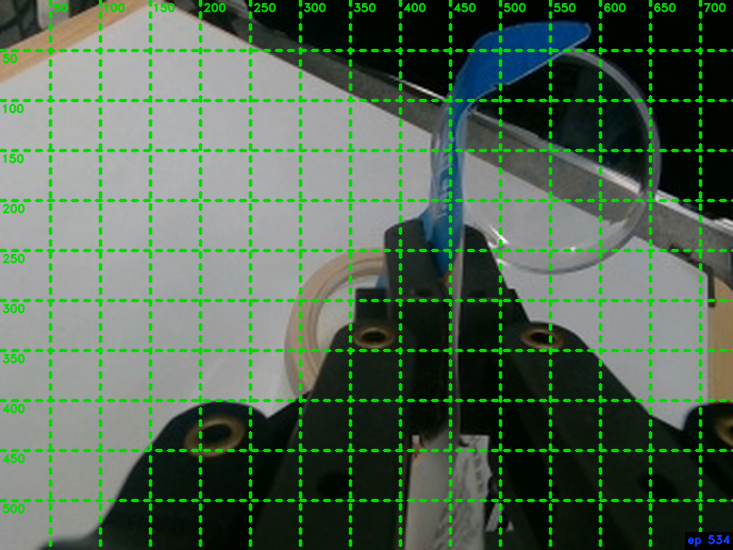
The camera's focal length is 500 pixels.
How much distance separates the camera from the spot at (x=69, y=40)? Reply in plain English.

The depth is 0.381 metres.

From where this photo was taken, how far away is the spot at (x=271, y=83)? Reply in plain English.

Somewhere near 0.397 metres.

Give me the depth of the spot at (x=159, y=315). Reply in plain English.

Around 0.269 metres.

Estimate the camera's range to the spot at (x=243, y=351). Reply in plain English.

The camera is 0.266 metres from the spot at (x=243, y=351).

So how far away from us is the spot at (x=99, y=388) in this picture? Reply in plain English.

Around 0.242 metres.

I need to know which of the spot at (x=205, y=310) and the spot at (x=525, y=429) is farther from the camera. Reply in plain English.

Probably the spot at (x=205, y=310).

